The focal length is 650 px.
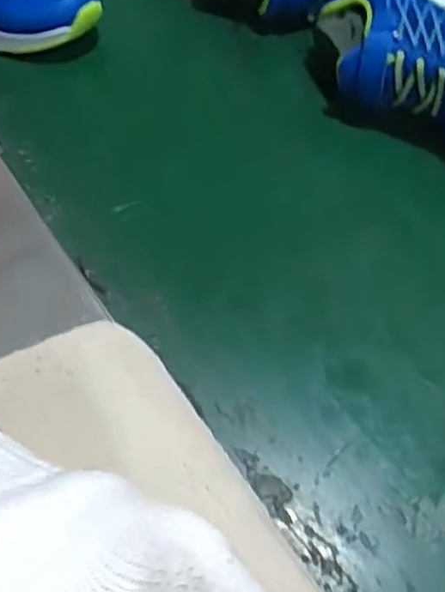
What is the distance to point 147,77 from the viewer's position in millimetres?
518

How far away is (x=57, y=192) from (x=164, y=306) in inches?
4.57

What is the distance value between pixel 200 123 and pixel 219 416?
0.24 meters

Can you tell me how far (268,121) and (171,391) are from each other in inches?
10.15

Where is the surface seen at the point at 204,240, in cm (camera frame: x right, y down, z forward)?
(-1.2, -3.4, 42.6)

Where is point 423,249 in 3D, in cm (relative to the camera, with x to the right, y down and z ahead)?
(12.8, -2.8, 43.2)

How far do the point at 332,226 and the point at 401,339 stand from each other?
0.310 ft

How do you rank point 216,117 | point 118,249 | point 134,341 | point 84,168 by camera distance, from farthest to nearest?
point 216,117 → point 84,168 → point 118,249 → point 134,341

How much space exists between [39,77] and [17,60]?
0.070 feet

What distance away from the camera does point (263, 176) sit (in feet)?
1.52

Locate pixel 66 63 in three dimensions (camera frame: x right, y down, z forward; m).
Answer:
(-0.119, -0.173, 0.513)

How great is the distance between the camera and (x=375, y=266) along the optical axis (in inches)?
16.57

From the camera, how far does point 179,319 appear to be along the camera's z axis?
37.6cm

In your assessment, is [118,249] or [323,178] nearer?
[118,249]

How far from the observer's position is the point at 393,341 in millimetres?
385

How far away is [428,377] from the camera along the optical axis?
1.213ft

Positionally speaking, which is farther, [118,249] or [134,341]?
[118,249]

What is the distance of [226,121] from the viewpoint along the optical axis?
1.627 ft

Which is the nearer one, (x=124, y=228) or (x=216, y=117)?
(x=124, y=228)

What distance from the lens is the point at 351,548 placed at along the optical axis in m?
0.30

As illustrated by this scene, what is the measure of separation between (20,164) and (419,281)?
10.76 inches

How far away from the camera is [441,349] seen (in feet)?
1.26

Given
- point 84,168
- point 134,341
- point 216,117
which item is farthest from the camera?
point 216,117
